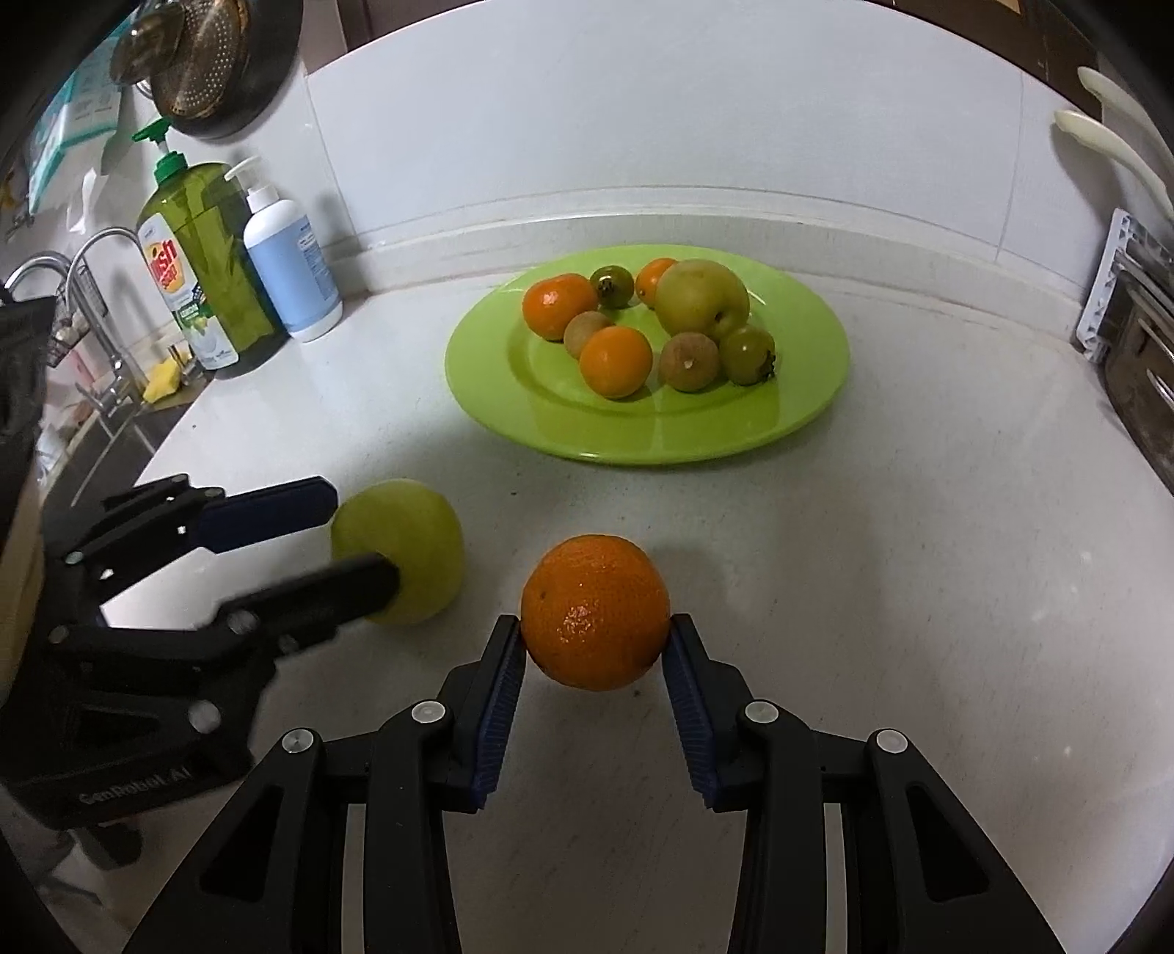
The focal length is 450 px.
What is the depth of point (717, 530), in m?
0.17
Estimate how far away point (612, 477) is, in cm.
19.0
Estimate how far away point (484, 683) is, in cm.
9.0
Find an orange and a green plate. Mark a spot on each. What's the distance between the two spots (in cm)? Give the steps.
Orange: at (593, 597), depth ≈ 10.3 cm
Green plate: at (515, 382), depth ≈ 22.0 cm
Difference in the image plane ≈ 9.2 cm
Depth difference = 22.0 − 10.3 = 11.7 cm
Straight-line distance = √(difference in the image plane² + depth difference²) = √(9.2² + 11.7²) = 14.9 cm
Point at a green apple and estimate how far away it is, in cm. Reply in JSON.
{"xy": [405, 521], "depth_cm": 13.2}
